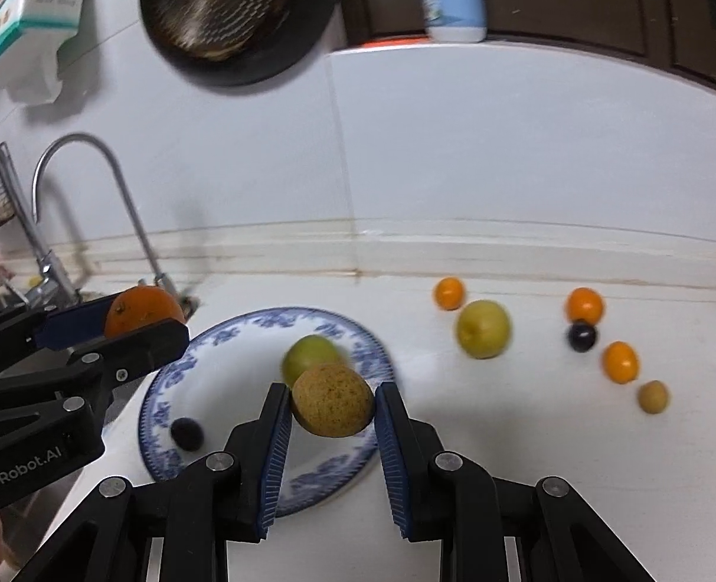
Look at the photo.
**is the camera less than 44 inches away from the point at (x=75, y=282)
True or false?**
true

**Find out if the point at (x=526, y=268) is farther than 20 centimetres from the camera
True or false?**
true

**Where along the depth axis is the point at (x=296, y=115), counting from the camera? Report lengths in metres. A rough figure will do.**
0.34 metres

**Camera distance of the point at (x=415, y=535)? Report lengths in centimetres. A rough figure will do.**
6 centimetres

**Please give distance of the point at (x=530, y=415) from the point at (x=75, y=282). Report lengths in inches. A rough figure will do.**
28 inches

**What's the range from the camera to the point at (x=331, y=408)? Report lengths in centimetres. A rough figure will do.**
11 centimetres

